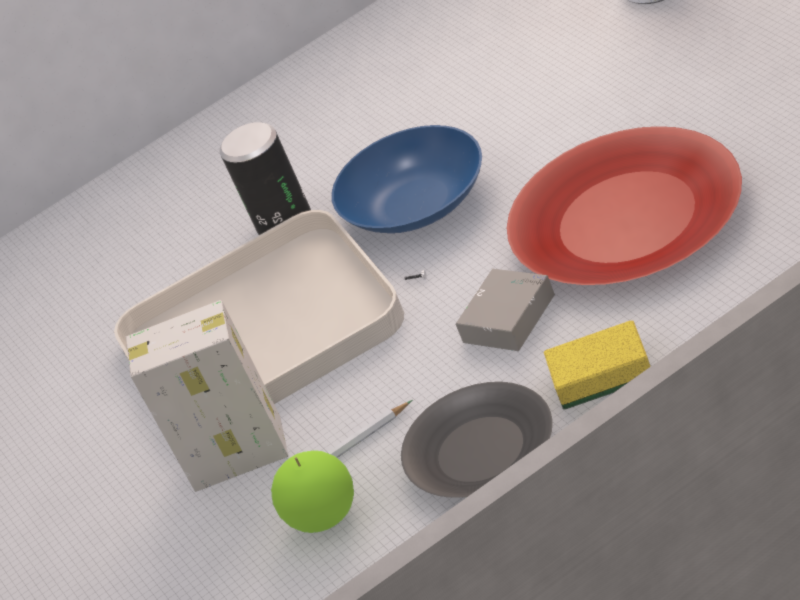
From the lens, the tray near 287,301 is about 2.18 meters away.
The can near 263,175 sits 2.21 meters from the camera.
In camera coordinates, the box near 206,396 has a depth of 1.93 meters.
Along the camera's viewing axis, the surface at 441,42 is 2.47 meters out.
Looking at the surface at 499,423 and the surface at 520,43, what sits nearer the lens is the surface at 499,423.
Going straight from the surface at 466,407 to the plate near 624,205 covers 0.31 meters.
